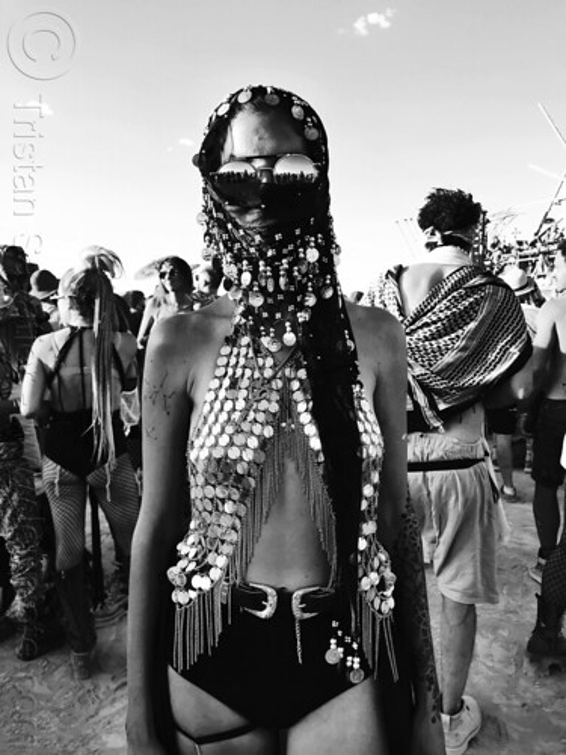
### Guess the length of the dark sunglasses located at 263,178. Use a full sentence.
Lengthwise, the dark sunglasses located at 263,178 comes in at around 6.4 inches.

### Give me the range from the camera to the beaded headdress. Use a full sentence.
The image puts the beaded headdress at a depth of 47.8 inches.

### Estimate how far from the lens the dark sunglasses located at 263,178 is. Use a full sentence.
The camera is separated from the dark sunglasses located at 263,178 by 45.9 inches.

